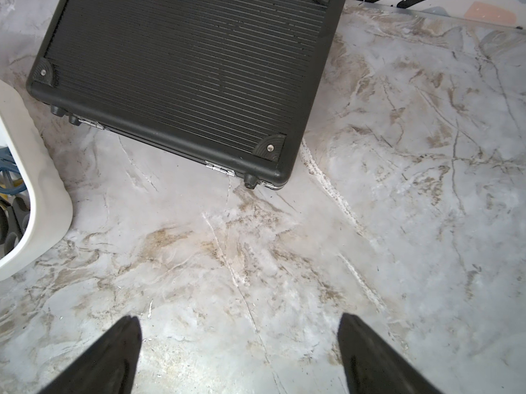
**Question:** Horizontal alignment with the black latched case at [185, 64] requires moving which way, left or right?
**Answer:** left

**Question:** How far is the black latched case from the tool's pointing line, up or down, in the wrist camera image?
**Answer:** You need 8.7 cm up.

